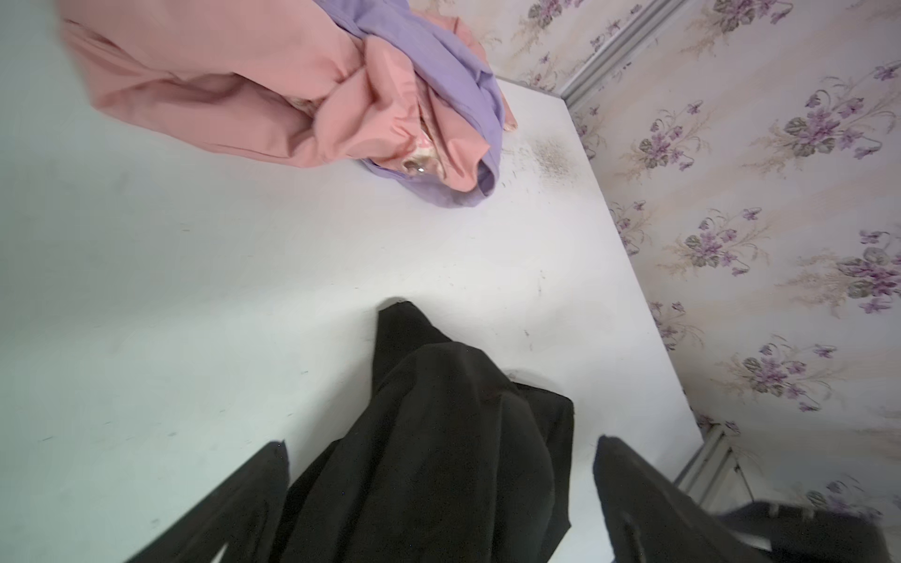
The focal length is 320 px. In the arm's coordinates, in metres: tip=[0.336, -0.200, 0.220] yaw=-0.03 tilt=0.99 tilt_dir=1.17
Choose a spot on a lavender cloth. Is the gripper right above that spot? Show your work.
Lavender cloth: at (448, 67)
Spot straight below the gripper: (315, 443)
Offset right in the image ≈ 0.069 m
Offset up in the image ≈ 0.359 m
Image right, in the arm's axes = (cos(yaw), sin(yaw)) = (cos(-0.03), sin(-0.03)) = (1.000, -0.030)
Image up, in the arm's axes = (-sin(yaw), cos(yaw)) = (0.030, 1.000)
Move = offset right × image right + offset up × image up = 0.069 × (1.000, -0.030) + 0.359 × (0.030, 1.000) = (0.080, 0.357) m
New position = tip + move = (0.336, -0.200) + (0.080, 0.357) = (0.416, 0.157) m
Distance to move = √(0.080² + 0.357²) = 0.366 m
Lined up (within 0.02 m)? 0.366 ≥ 0.02, so no
